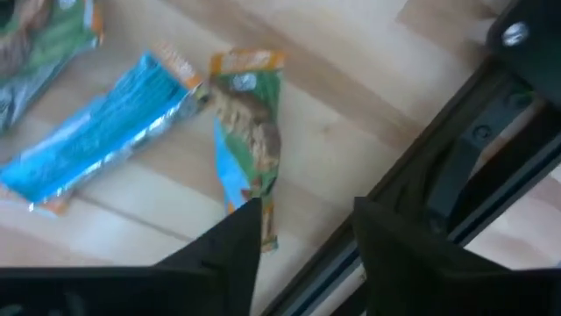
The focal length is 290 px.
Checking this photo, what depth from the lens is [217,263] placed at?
0.197ft

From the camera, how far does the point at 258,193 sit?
14.3cm

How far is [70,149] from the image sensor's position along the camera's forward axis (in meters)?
0.143

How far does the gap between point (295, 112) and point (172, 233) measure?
12.3 cm

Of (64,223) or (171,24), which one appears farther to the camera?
(64,223)

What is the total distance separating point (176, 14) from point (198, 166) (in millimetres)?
85

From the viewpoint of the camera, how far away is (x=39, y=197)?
14.6cm

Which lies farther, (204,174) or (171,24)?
(204,174)

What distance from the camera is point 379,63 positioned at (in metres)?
0.154

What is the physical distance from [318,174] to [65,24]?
15.0 centimetres

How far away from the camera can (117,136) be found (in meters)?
0.144

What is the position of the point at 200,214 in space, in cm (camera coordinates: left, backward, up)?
(5.6, -19.5, -3.8)

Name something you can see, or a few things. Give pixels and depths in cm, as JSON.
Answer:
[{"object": "black frame rail", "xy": [456, 167], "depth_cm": 12.7}, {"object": "blue bar", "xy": [96, 132], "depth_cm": 14.3}, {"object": "green-orange bar", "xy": [250, 132], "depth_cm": 13.7}]

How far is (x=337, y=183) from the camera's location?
18.8 cm

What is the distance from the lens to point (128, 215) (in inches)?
7.54

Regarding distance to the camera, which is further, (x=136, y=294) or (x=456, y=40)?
(x=456, y=40)

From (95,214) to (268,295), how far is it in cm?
14.6

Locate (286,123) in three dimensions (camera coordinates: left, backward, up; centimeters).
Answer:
(-0.3, -16.7, 2.1)
